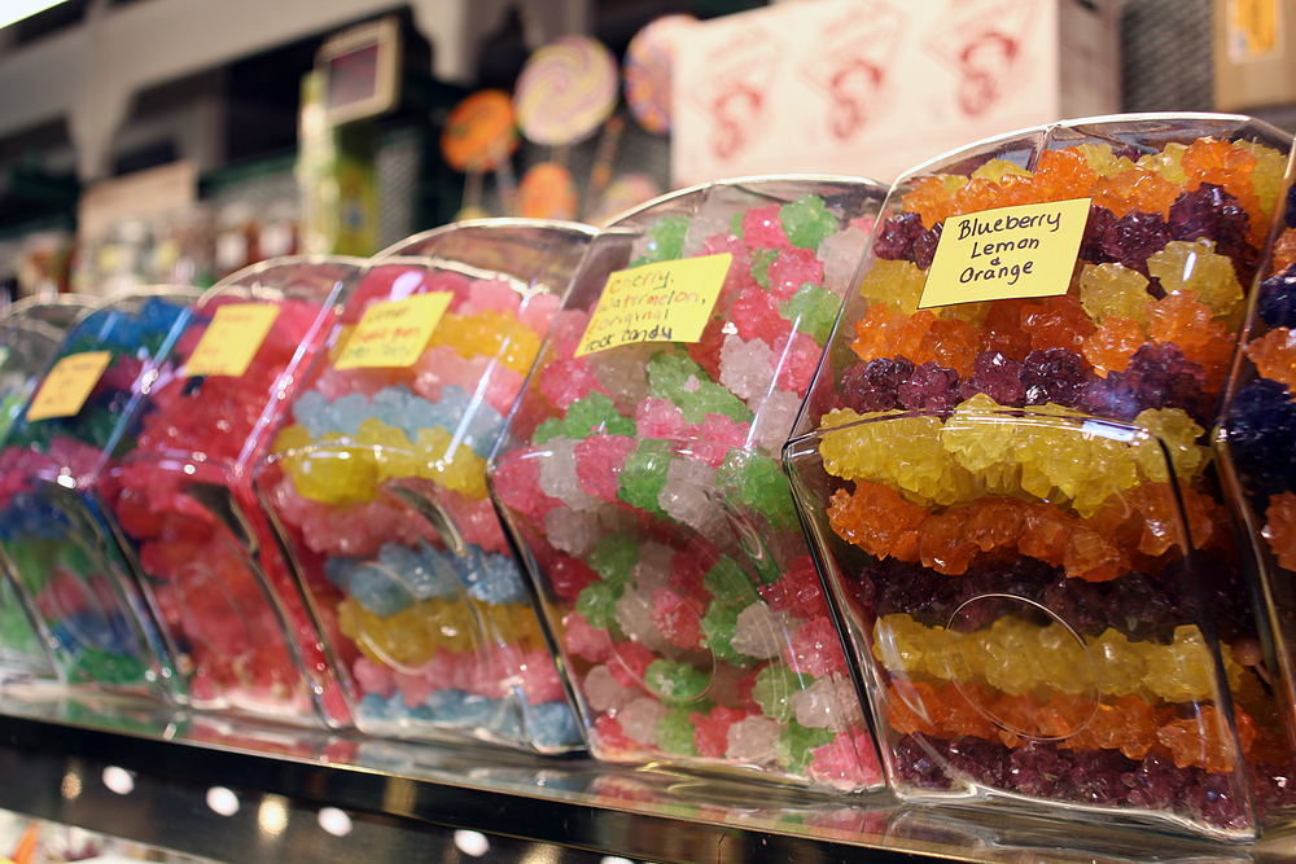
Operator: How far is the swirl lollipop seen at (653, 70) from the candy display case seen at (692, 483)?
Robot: Roughly 793 millimetres.
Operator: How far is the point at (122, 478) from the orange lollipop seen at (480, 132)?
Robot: Roughly 815 millimetres.
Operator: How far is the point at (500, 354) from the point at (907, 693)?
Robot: Roughly 258 millimetres.
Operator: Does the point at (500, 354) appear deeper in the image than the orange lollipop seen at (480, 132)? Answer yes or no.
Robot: no
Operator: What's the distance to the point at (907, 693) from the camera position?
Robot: Close to 564 millimetres.
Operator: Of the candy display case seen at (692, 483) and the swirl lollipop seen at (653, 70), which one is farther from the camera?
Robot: the swirl lollipop
